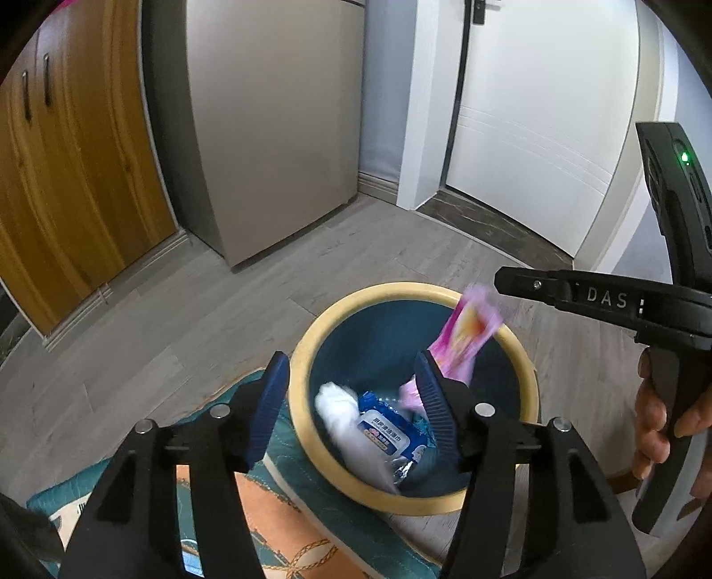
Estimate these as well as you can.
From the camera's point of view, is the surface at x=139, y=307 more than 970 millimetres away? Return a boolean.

False

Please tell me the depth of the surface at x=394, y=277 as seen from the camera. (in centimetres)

73.3 centimetres.

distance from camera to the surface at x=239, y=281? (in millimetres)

702 millimetres.

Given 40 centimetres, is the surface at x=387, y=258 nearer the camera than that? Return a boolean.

False

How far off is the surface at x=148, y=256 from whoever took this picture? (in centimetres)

67.4 centimetres.

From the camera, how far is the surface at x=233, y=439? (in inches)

2.7 inches.

